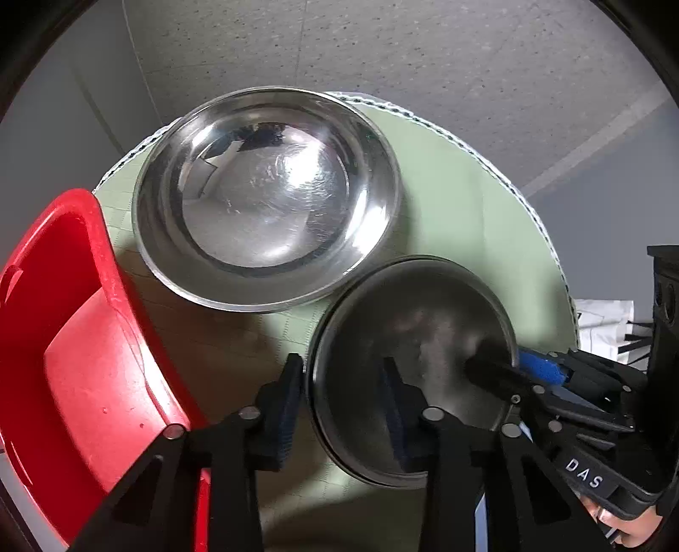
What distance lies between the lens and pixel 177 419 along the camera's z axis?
8.3cm

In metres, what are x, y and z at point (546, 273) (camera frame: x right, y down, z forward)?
(0.233, -0.018, 0.231)

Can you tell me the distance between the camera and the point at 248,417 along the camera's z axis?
0.074m

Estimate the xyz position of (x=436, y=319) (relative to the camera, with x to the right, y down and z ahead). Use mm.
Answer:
(59, 18, 152)

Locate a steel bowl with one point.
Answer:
(267, 195)

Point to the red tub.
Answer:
(71, 339)

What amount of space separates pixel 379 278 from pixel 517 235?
20.0 cm

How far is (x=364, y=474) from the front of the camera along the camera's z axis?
0.372ft

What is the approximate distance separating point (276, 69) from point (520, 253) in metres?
0.861

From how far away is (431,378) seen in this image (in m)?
0.153

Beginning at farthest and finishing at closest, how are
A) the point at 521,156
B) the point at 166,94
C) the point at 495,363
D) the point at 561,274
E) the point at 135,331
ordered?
the point at 521,156 → the point at 166,94 → the point at 561,274 → the point at 495,363 → the point at 135,331

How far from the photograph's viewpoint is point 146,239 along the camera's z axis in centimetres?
11.2

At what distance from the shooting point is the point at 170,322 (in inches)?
6.20

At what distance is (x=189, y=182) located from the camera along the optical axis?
0.141m

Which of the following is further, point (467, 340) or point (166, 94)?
point (166, 94)

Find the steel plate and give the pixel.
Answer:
(407, 360)

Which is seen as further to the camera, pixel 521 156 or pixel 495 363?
pixel 521 156

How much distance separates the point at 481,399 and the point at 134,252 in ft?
0.886

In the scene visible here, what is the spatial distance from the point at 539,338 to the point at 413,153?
0.224 meters

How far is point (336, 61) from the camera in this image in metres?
0.577
